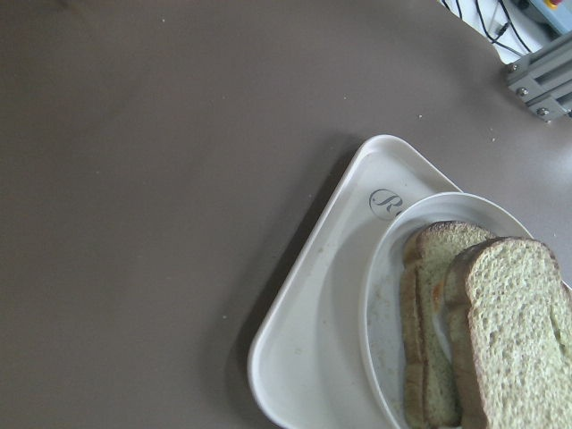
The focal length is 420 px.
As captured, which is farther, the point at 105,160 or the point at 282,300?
the point at 282,300

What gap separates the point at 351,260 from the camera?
0.288m

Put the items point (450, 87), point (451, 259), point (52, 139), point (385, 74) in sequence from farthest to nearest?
1. point (450, 87)
2. point (385, 74)
3. point (451, 259)
4. point (52, 139)

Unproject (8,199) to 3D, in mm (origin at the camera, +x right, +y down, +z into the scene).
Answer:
(-141, -9, 210)

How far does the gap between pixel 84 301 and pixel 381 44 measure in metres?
0.299

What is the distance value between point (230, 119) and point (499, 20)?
0.562 m

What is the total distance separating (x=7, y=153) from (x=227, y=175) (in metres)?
0.118

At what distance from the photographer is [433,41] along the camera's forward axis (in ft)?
1.258

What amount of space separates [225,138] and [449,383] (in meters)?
0.213

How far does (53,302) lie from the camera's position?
0.682 feet

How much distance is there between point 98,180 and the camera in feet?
0.758

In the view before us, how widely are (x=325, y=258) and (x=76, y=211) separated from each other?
0.153m

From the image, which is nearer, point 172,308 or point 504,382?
point 172,308

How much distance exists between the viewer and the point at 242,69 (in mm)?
288

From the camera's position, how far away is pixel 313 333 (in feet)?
0.861

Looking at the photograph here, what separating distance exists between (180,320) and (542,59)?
39.3cm

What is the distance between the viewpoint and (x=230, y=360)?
23.8 cm

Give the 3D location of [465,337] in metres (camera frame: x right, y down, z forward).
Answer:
(0.108, 0.073, 0.252)

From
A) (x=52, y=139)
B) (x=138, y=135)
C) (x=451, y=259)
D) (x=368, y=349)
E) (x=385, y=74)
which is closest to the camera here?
(x=52, y=139)

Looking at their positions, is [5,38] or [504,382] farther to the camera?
[504,382]

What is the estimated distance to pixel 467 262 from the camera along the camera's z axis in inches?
10.29

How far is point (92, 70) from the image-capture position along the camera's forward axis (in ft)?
0.799

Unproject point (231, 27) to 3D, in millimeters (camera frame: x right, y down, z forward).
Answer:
(-38, -133, 292)
